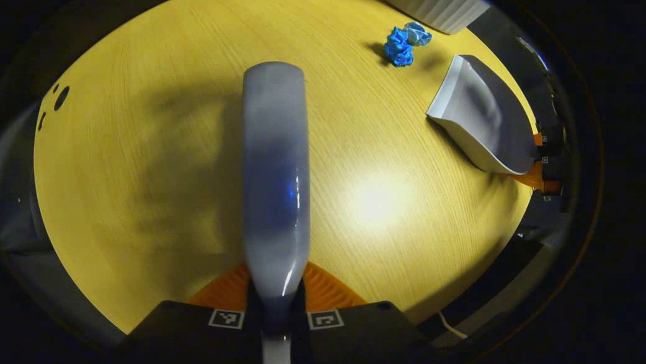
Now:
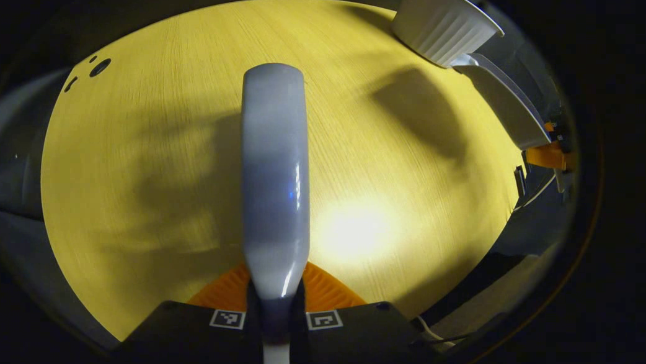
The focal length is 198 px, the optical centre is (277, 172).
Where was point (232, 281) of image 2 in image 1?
on the gripper
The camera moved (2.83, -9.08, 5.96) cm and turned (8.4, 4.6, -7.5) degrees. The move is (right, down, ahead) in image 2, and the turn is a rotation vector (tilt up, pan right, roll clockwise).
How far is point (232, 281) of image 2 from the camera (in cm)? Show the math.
Same point in image 1: it moves with the camera, so can't triangulate
Depth ~ 9.6 cm
